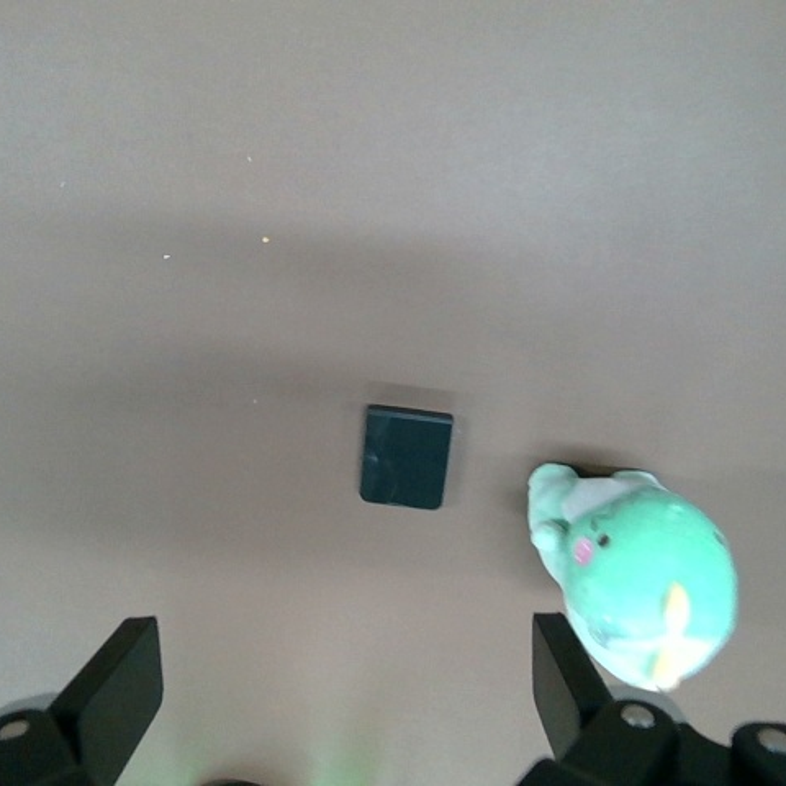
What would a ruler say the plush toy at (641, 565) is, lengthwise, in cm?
14 cm
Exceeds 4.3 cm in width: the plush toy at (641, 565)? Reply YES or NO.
YES
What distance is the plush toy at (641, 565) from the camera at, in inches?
14 in
